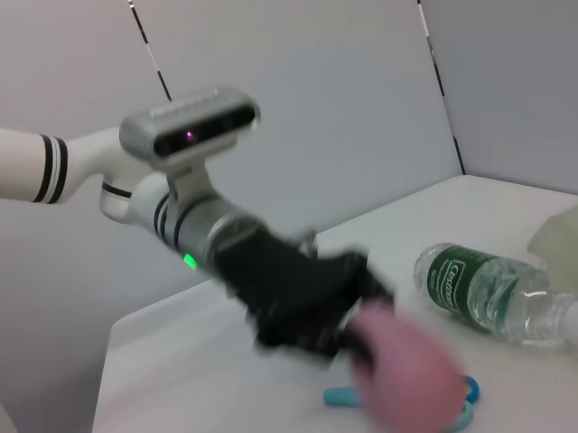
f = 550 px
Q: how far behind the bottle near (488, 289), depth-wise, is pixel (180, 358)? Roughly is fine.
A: 18 cm
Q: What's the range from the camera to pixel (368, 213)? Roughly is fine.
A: 88 cm
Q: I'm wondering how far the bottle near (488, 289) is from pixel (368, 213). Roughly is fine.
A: 46 cm
